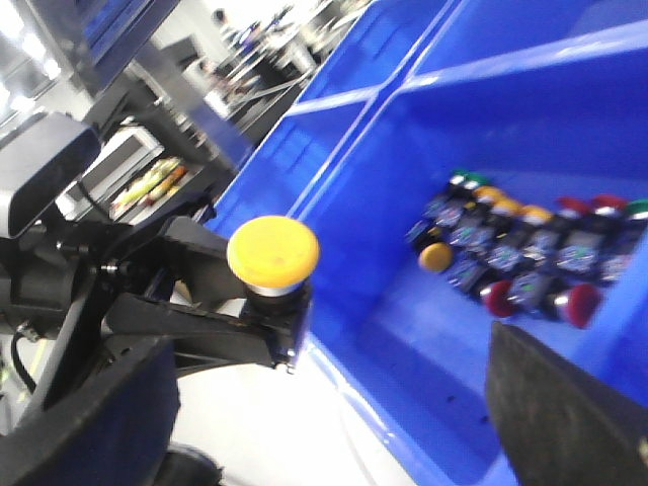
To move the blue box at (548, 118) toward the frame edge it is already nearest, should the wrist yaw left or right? left
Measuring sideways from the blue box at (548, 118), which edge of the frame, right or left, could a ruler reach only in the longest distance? left
